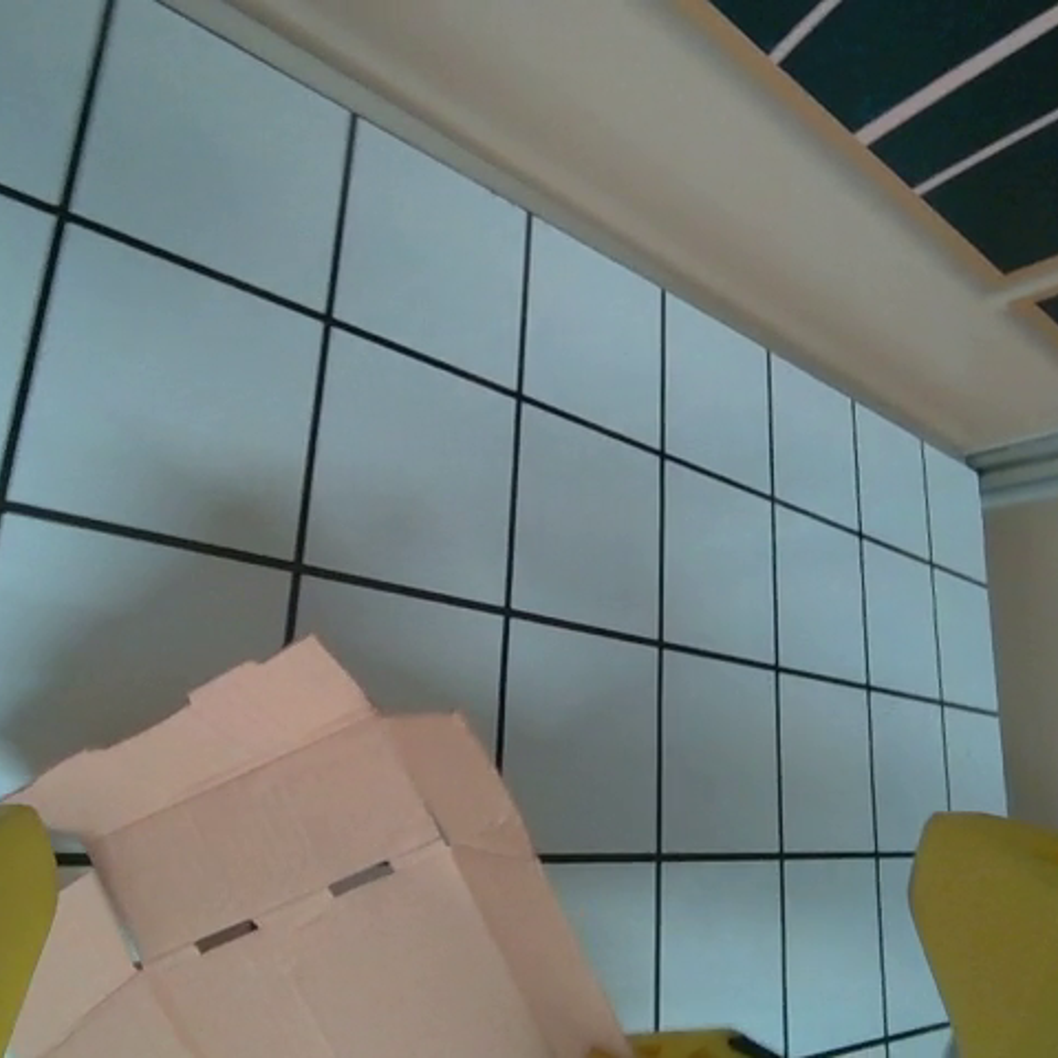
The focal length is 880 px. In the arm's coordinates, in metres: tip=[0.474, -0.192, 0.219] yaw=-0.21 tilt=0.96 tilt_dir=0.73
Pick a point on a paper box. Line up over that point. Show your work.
Paper box: at (320, 871)
Going straight down, the gripper lands at: (13, 796)
Gap right in the picture: about 0.077 m
Gap up in the picture: about -0.021 m
Picture right, in the arm's axes = (cos(yaw), sin(yaw)) = (cos(-0.21), sin(-0.21)) = (0.978, -0.208)
Picture up, in the arm's axes = (-sin(yaw), cos(yaw)) = (0.208, 0.978)
Move = gap right * picture right + gap up * picture up = 0.077 * (0.978, -0.208) + (-0.021) * (0.208, 0.978) = (0.071, -0.037) m
Target = tip + move = (0.474, -0.192) + (0.071, -0.037) = (0.545, -0.229) m
Distance to move = sqrt(0.071^2 + (-0.037)^2) = 0.080 m
Lined up already (within 0.02 m)? 0.080 >= 0.02, so no
